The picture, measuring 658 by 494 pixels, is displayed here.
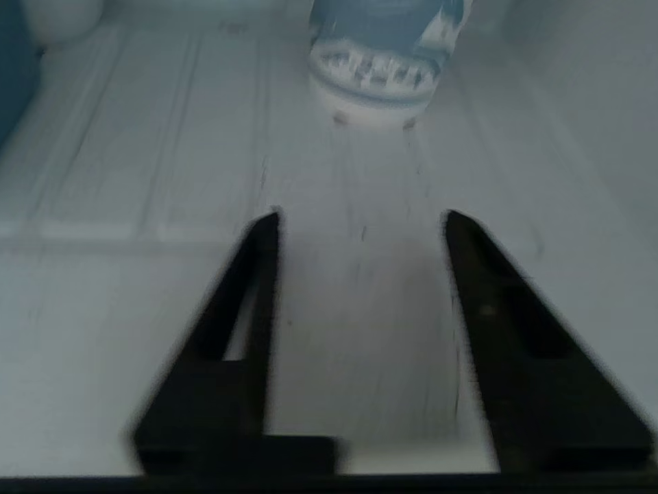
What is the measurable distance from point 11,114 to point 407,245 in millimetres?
136

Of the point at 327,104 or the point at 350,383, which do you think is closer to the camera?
the point at 350,383

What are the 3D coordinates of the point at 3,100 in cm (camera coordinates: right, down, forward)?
(-10.2, -4.6, 13.9)

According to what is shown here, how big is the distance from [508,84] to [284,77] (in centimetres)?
10.5

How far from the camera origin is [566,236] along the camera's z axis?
0.508 feet

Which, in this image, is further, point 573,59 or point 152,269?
point 573,59

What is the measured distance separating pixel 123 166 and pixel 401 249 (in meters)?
0.095

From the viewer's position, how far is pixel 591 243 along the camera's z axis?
0.154 meters

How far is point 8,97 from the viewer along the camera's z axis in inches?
5.57

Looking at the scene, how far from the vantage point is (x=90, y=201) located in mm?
137

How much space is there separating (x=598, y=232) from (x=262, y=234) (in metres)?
0.120

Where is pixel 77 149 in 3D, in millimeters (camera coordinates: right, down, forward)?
(-84, -32, 148)

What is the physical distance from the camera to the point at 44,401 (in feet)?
0.334

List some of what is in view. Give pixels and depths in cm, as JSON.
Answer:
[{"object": "cup", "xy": [384, 62], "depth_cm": 15.6}]

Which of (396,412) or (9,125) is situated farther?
(9,125)

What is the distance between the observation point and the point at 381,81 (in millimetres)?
163

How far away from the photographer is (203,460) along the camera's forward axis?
6.5cm

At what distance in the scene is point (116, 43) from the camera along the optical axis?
189 mm
